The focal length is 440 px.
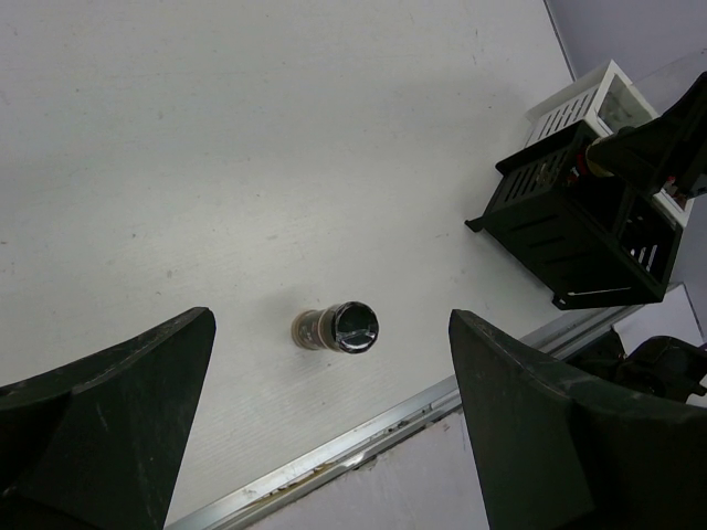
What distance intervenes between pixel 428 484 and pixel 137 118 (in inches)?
18.33

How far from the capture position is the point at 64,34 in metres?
0.382

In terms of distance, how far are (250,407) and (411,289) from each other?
0.699 ft

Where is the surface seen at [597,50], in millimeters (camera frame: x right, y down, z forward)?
(405, -352, 689)

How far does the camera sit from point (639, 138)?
37.5 cm

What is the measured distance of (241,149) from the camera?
433 mm

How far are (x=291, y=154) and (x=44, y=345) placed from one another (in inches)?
11.06

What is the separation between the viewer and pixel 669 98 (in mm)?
502

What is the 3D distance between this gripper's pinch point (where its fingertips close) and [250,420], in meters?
0.288

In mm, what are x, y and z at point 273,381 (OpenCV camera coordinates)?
(-68, 107, 411)

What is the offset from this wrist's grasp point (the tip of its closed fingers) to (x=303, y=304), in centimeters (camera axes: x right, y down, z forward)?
(-3.7, 1.8, 28.5)

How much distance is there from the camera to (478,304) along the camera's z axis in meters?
0.525

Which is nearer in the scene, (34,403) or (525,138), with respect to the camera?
(34,403)

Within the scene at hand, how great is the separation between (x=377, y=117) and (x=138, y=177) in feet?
0.884

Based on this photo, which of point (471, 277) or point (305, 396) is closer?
point (305, 396)

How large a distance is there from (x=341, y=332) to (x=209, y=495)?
0.192 m

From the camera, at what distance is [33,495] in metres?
0.067

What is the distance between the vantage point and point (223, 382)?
393mm

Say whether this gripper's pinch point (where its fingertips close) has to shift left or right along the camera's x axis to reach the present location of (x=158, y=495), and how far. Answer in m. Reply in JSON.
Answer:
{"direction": "left", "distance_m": 0.041}

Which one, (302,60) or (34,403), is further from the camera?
(302,60)

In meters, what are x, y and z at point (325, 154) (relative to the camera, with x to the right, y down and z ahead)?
(-0.021, -0.125, 0.471)

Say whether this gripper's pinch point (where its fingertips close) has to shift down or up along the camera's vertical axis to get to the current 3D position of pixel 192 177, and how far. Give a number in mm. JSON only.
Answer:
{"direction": "up", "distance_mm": 104}

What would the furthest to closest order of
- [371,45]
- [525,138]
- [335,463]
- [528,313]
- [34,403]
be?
[525,138] > [528,313] > [371,45] > [335,463] > [34,403]

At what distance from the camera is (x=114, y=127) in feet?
1.271

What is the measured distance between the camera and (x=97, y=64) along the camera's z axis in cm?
39.0

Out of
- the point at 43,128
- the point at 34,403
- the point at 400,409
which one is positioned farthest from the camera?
the point at 400,409

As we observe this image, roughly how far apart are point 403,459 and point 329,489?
0.278ft
